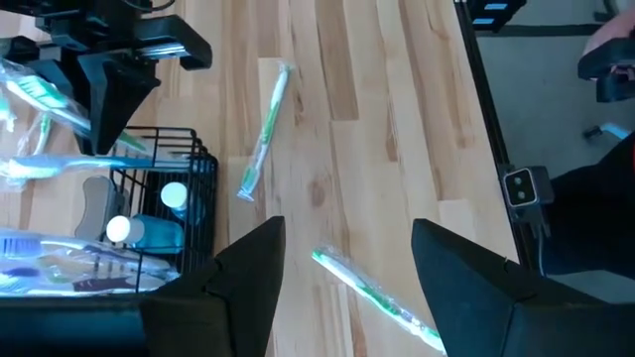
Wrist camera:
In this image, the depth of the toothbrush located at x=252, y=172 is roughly 0.391m.
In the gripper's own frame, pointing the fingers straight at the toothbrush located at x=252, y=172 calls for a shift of 0.093m to the left and 0.067m down.
